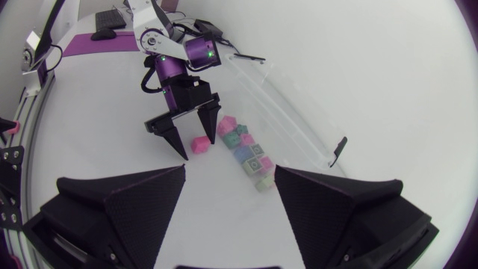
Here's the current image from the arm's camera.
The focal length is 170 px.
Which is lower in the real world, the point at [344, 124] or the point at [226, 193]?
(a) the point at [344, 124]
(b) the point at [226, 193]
b

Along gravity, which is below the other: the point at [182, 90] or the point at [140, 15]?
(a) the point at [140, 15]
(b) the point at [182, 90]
b

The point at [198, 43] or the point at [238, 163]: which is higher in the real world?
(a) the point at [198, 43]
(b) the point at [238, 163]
a

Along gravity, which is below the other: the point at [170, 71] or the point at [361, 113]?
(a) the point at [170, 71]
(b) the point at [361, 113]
a

